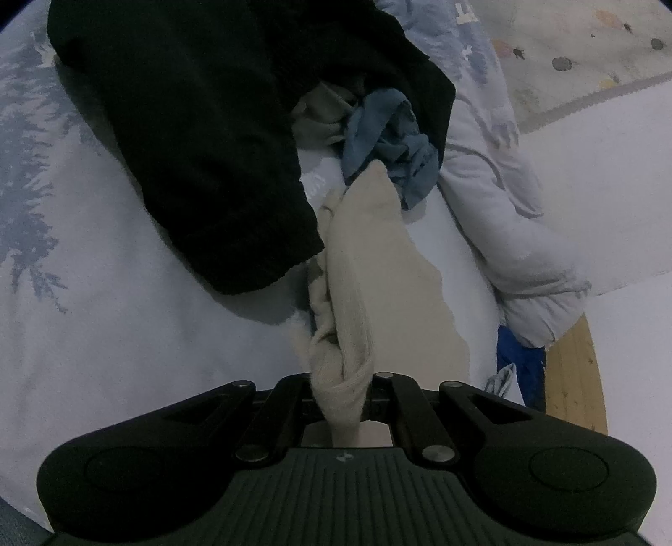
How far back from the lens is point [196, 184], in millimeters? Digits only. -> 118
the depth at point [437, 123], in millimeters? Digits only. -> 460
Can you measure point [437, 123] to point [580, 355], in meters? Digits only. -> 1.304
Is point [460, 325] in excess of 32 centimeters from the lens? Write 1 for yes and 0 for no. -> 1
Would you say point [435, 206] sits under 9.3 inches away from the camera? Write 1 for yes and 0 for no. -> 0
